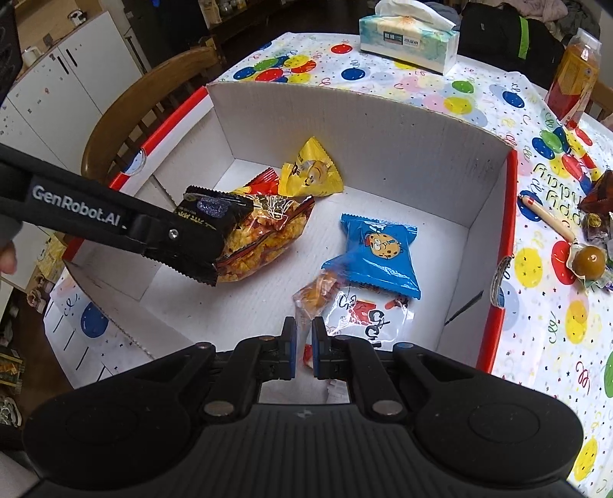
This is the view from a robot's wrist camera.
### Can you measure the point at (406,217) to the point at (354,289) in millimeters? A rough figure will do.
Around 101 millimeters

### Work out how far the point at (476,258) is from the camera's viewpoint. (in millimeters) A rough figure will do.
Around 176 millimeters

### Which of the point at (331,23) and the point at (354,289) is at the front, depth-wise?
The point at (354,289)

### Tell which is farther away: the point at (452,52) or the point at (448,295).
The point at (452,52)

### The point at (532,315) is how far from the camera in millimeters? A rough figure will do.
Around 192 millimeters

